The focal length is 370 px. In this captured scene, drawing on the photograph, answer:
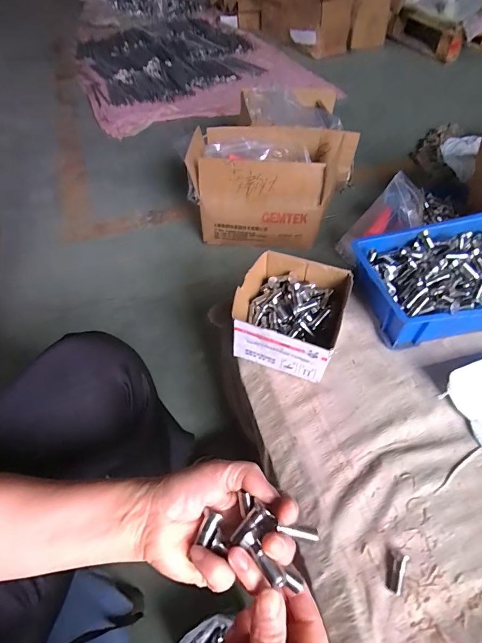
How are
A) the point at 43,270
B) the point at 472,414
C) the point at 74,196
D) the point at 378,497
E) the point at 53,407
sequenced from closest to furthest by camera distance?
the point at 53,407 → the point at 378,497 → the point at 472,414 → the point at 43,270 → the point at 74,196

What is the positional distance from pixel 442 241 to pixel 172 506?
1.766 feet

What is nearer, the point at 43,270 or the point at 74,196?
the point at 43,270

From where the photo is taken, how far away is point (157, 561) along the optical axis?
0.256 metres

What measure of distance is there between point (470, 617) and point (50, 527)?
15.34 inches

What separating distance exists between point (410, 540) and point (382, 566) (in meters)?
0.042

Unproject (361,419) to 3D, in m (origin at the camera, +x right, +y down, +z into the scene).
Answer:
(0.155, 0.125, 0.470)

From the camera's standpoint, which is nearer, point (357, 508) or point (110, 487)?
point (110, 487)

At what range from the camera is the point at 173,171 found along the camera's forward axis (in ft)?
4.839

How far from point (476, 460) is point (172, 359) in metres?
0.624

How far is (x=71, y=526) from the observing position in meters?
0.268

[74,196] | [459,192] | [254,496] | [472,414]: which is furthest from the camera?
[74,196]

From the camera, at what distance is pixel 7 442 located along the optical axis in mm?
365

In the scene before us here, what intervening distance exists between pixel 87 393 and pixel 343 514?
0.994ft

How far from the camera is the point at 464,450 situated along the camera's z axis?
0.445 metres

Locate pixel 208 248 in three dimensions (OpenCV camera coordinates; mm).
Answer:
(-103, -234, 1172)

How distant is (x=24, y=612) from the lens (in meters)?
0.365

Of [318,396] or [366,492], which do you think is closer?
[366,492]

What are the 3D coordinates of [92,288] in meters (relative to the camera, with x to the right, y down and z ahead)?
(-0.486, -0.107, 1.196)

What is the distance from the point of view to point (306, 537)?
26.5 centimetres

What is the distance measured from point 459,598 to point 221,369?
0.527 m

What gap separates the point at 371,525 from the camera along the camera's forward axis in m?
0.393

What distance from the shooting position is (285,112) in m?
1.136
